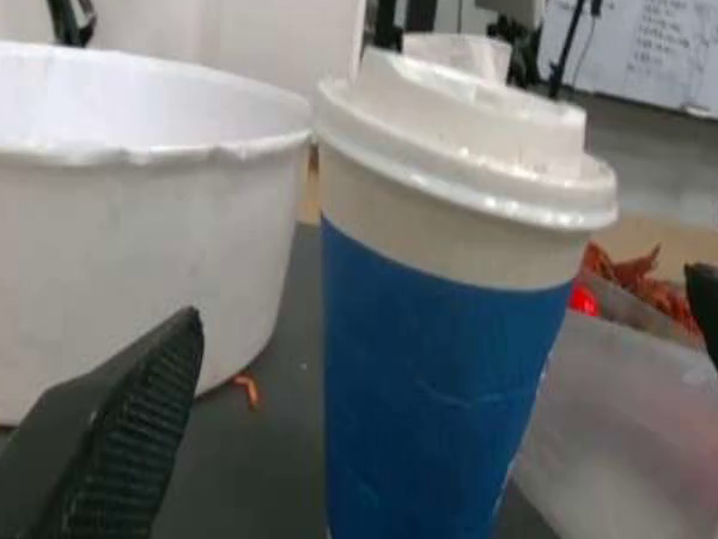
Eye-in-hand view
- Of the blue cup at [440, 344] and point [518, 522], which is a longer way from the camera?
- Point [518, 522].
- What distance is point [85, 174] from the camera at?
- 18.6 centimeters.
- How much greater is the camera distance to point [138, 306] than to point [515, 210]?
- 10.0 centimeters.
- Order point [146, 102] and point [507, 411] by distance to the camera: which is closest?
- Point [507, 411].
- Kindly provide the distance between the blue cup at [440, 344] and point [507, 411].
- 2.2 centimeters.
